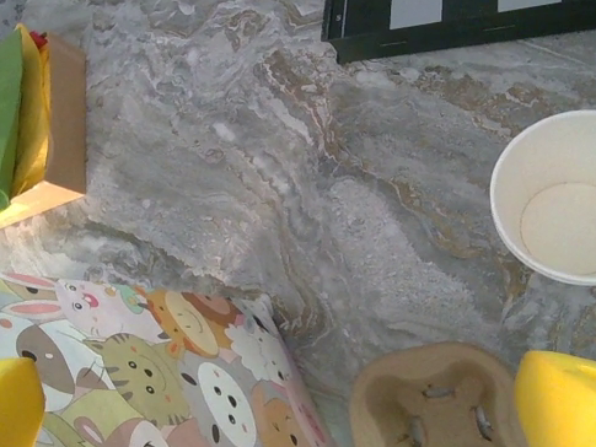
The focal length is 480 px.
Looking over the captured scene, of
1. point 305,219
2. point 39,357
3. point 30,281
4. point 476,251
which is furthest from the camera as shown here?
point 305,219

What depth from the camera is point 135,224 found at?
50.3 cm

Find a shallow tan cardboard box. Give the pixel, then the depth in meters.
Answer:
(64, 135), 0.533 meters

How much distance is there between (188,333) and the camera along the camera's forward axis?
11.20 inches

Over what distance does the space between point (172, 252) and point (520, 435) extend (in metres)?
0.328

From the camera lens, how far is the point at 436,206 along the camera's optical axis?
1.233ft

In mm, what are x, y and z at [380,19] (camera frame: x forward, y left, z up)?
(385, -67, 167)

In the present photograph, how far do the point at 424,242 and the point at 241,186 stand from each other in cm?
17.9

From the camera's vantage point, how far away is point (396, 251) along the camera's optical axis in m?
0.382

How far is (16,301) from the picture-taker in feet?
0.659

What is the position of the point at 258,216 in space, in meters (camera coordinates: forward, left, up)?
(0.442, 0.036, 0.007)

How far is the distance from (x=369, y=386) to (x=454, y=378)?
0.184 feet

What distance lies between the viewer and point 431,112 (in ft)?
1.291

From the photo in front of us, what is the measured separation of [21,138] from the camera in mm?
531

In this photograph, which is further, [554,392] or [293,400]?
[293,400]

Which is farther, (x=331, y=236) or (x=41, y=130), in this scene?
(x=41, y=130)

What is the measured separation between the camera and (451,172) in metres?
0.377

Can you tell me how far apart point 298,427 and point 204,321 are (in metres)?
0.090
